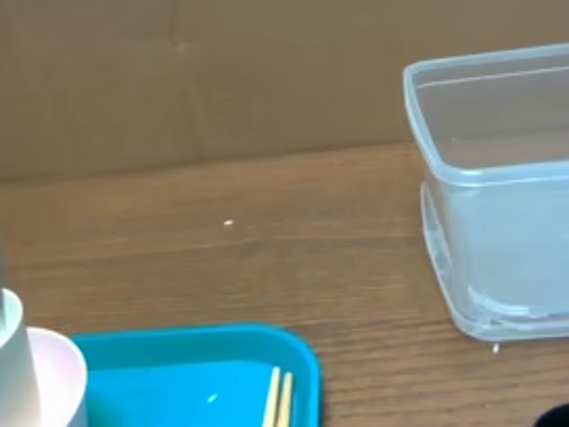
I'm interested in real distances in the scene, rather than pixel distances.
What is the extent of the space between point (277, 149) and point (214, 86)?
0.08 metres

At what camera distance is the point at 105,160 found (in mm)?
664

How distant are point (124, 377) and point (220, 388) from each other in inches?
2.37

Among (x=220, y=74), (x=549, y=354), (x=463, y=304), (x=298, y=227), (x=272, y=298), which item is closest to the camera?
(x=549, y=354)

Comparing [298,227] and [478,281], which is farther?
[298,227]

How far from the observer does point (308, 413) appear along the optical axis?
0.33m

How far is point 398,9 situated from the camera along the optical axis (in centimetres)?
56.5

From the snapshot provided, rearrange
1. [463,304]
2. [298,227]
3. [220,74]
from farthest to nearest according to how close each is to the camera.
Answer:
[220,74]
[298,227]
[463,304]

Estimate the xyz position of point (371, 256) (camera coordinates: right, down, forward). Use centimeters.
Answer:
(6.0, 2.9, 46.9)

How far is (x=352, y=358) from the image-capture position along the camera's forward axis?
38.2 centimetres

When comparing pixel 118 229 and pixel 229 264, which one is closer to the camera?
pixel 229 264

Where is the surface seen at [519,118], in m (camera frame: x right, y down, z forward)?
(0.167, -0.068, 0.480)

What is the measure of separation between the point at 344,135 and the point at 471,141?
16.1cm

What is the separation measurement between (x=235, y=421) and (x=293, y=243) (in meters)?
0.17

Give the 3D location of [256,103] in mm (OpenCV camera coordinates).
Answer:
(-26, -101, 620)

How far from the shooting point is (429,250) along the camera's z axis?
0.46 m

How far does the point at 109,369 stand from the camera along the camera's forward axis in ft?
1.31

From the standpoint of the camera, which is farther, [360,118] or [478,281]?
[360,118]

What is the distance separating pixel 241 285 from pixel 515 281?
0.18 m

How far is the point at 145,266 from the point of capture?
50.3cm

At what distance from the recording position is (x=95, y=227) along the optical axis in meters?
0.57

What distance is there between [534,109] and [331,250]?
6.86 inches

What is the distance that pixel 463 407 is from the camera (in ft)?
1.11
